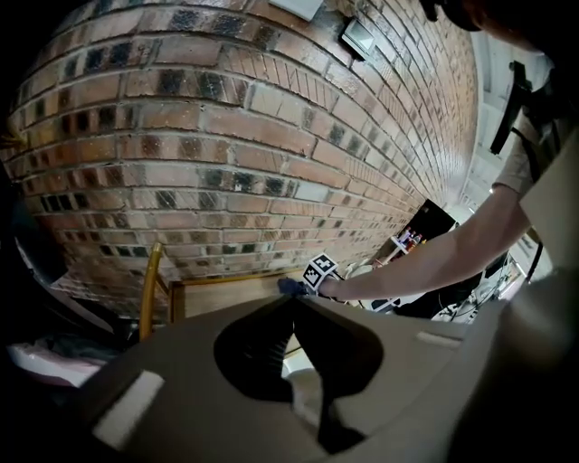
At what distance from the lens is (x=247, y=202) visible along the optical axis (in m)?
0.340

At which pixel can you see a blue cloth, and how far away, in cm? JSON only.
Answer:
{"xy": [288, 287], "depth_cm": 48.4}

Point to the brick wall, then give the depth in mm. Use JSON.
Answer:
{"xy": [227, 164], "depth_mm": 256}

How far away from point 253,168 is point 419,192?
116.2 cm

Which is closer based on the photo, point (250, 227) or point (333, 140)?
point (333, 140)

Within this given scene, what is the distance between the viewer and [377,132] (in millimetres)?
332

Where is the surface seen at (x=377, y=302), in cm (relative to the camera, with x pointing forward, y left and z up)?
(132.3, -96.2, -82.3)

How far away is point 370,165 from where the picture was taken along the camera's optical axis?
419 millimetres

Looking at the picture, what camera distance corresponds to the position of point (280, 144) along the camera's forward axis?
0.272 meters

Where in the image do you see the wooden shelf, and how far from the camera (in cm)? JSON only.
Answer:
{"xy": [227, 296], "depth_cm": 39.4}

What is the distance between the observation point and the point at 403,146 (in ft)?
1.345

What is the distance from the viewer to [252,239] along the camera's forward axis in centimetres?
44.2

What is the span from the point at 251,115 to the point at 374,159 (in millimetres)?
413

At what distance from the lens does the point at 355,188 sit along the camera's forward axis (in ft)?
1.562

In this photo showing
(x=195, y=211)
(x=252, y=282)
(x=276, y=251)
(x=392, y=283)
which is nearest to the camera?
(x=392, y=283)

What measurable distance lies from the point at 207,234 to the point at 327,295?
0.387 m

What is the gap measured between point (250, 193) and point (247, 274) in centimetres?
39.7

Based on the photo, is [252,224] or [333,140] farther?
[252,224]

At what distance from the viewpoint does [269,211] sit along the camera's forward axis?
1.281ft

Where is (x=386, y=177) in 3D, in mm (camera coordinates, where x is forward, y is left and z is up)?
(507, -404, 231)
